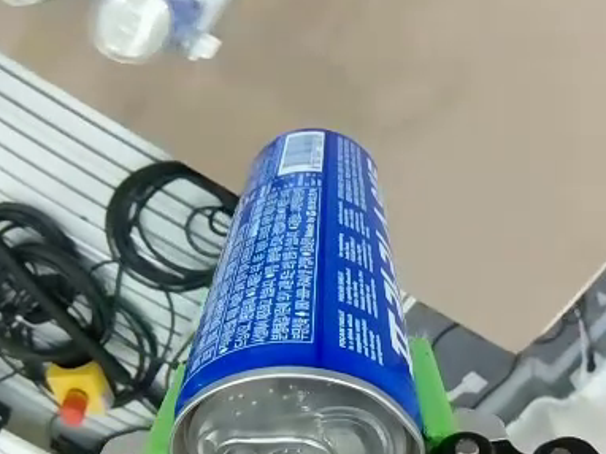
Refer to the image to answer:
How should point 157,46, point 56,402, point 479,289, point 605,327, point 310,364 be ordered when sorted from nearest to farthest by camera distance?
point 310,364 < point 157,46 < point 479,289 < point 56,402 < point 605,327

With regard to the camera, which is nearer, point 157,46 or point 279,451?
point 279,451

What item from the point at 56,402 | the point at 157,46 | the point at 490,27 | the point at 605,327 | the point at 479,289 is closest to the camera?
the point at 157,46

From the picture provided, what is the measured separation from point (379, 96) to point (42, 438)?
778 millimetres

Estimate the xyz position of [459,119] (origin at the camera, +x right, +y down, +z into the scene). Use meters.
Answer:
(0.139, -0.096, 0.498)

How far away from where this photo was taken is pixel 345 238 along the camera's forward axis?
136 mm

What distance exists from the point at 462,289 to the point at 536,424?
4.708ft

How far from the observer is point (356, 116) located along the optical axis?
19.60 inches

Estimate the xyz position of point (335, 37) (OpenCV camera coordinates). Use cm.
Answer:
(2.6, -15.9, 46.7)

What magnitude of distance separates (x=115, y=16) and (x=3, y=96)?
396mm

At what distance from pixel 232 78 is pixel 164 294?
0.360m

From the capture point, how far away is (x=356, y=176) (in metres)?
0.170

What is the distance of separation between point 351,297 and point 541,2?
0.438m

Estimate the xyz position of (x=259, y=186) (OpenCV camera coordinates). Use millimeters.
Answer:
(-13, -12, 166)

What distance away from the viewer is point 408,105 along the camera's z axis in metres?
0.493

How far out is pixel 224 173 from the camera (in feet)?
1.710

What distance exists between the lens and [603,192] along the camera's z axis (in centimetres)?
52.9

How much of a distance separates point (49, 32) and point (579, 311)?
1.685 m

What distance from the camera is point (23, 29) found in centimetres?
46.0

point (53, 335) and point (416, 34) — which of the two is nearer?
point (416, 34)

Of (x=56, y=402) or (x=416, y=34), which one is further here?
(x=56, y=402)

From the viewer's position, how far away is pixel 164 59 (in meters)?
0.475

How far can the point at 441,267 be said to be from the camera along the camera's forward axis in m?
0.566
